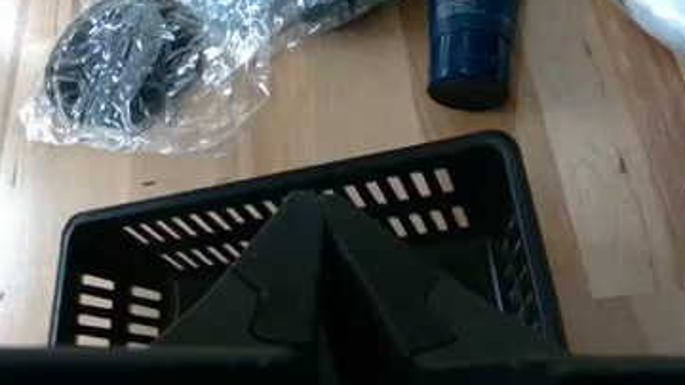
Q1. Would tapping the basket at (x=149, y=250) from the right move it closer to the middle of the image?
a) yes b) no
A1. b) no

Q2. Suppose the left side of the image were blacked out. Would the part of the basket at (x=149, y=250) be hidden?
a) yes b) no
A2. a) yes

